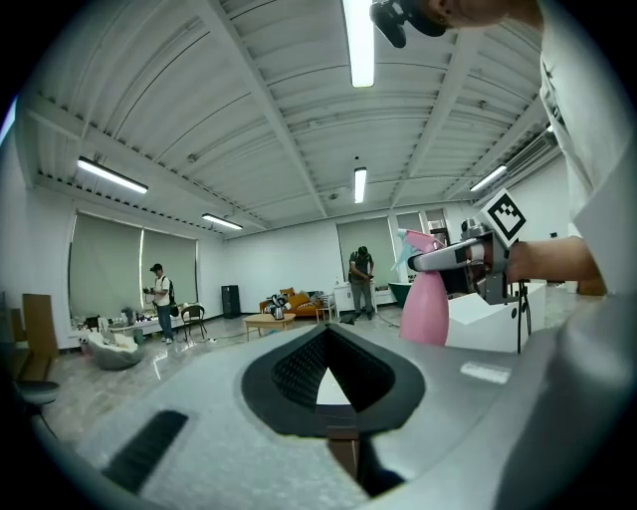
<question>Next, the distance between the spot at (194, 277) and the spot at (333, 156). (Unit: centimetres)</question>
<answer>approx 505.4cm</answer>
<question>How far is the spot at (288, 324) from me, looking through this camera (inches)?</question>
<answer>About 101.7in.</answer>
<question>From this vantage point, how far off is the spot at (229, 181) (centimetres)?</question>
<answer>About 232.3cm.</answer>
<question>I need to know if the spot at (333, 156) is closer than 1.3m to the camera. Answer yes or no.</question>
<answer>No.</answer>
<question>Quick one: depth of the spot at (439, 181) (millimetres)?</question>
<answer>Approximately 3049mm.</answer>
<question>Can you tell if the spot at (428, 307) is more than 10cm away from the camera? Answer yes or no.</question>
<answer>Yes.</answer>
